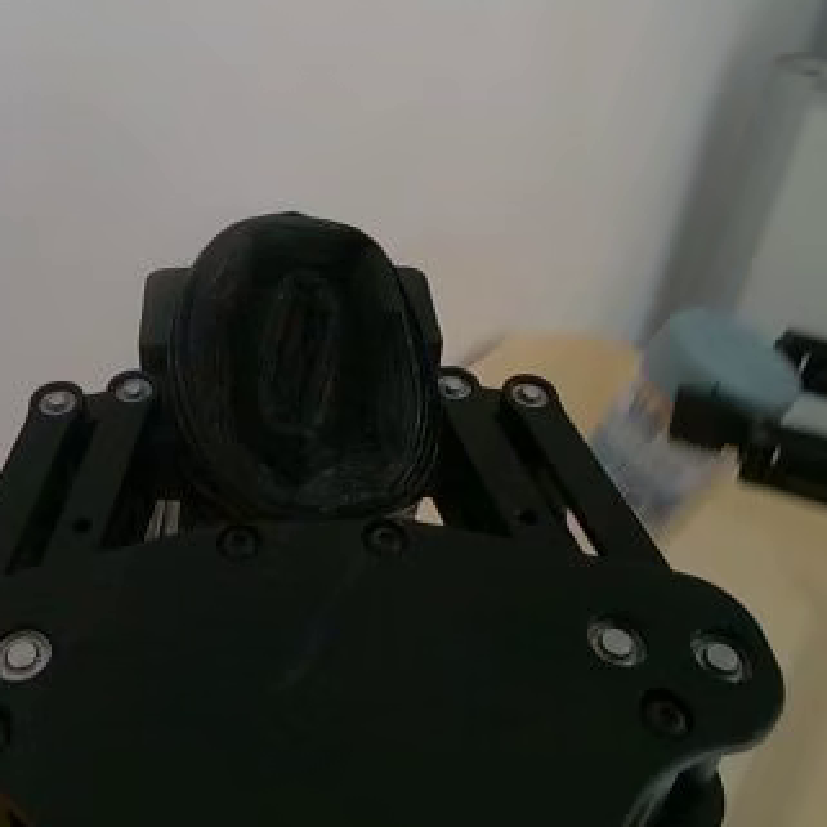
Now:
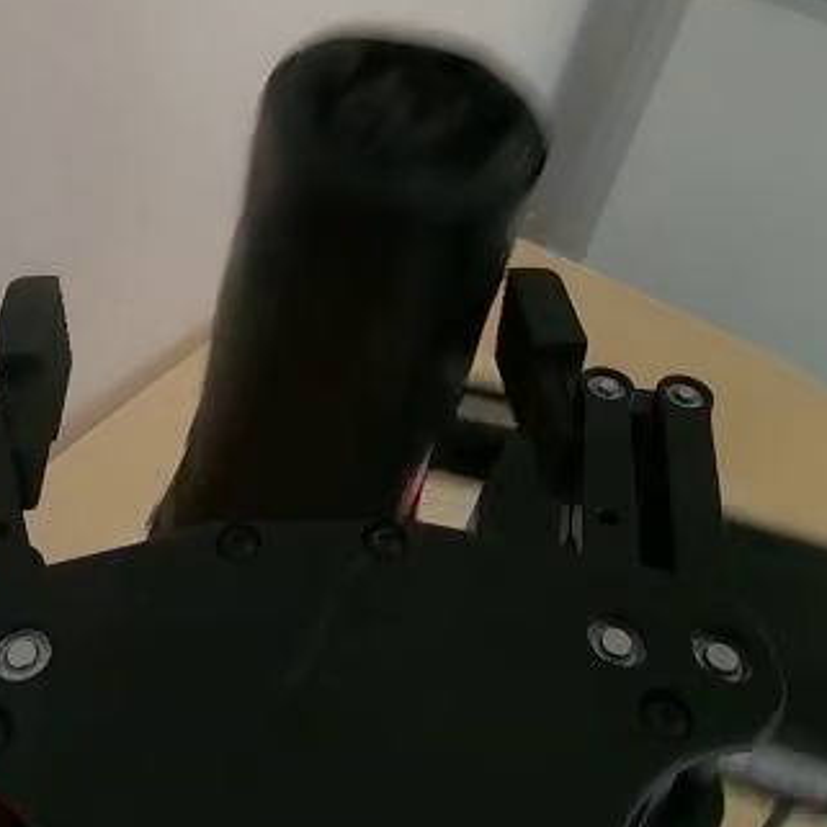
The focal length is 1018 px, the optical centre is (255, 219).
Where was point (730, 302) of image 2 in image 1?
out of view
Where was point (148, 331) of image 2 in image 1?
hidden
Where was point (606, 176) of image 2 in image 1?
[735, 287]
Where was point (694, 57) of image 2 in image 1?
[811, 176]
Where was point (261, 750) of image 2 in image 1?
on the gripper
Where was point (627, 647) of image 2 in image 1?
on the gripper
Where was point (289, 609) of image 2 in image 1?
on the gripper
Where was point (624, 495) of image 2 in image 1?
on the gripper
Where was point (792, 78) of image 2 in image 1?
out of view
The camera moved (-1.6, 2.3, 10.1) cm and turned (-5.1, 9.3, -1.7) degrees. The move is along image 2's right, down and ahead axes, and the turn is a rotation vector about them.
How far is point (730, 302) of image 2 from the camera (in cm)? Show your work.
Same point in image 1: out of view, so can't triangulate
Depth by eye: about 75.2 cm
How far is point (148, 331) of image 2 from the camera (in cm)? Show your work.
Same point in image 1: hidden, so can't triangulate
Depth by eye: about 40.6 cm
